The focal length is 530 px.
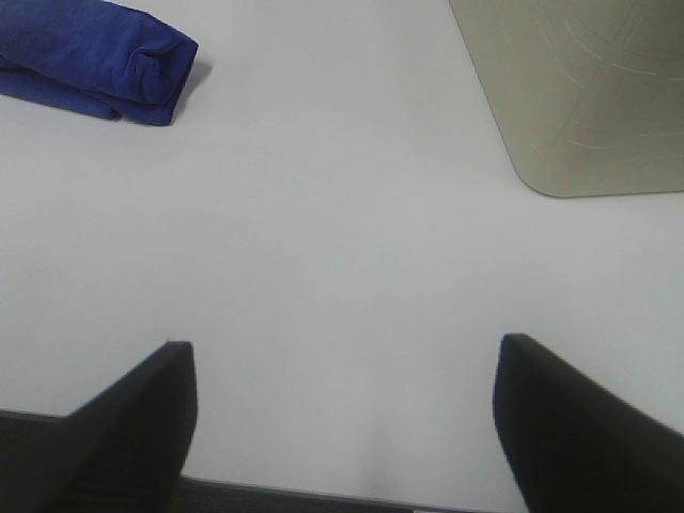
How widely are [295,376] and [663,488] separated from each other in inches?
11.18

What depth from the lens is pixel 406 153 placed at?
0.443m

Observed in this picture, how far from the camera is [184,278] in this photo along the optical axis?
372 millimetres

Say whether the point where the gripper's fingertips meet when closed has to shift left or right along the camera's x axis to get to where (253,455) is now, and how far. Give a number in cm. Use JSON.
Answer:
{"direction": "left", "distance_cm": 5.1}

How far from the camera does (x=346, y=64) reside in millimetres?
503

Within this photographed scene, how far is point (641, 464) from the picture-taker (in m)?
0.070

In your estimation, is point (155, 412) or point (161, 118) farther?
point (161, 118)

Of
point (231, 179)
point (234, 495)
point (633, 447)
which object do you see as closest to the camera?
point (633, 447)

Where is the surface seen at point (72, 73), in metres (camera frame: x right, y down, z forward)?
(-0.212, -0.130, 0.425)

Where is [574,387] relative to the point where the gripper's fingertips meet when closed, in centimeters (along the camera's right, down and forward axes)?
(4.0, -0.5, -2.7)

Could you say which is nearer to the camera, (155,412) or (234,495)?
(155,412)

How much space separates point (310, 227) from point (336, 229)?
19mm

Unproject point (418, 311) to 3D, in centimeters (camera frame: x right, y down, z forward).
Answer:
(5.1, 5.0, 36.2)

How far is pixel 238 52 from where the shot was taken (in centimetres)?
50.9

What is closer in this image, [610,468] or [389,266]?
[610,468]

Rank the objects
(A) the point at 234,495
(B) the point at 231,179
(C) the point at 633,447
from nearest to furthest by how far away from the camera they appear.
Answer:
(C) the point at 633,447, (A) the point at 234,495, (B) the point at 231,179

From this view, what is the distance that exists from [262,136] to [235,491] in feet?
0.899

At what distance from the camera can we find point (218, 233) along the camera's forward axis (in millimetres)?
395

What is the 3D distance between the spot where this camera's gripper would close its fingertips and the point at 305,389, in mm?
220

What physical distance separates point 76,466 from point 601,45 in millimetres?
308

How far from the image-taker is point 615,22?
0.900ft

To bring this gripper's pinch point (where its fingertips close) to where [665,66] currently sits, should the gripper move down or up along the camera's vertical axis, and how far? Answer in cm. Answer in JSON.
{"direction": "up", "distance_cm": 12.3}

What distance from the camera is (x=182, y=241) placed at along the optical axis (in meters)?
0.392

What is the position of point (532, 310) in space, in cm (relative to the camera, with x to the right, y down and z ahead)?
(12.9, 4.9, 36.4)

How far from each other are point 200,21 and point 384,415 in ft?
1.369

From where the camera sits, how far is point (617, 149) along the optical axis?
0.350m
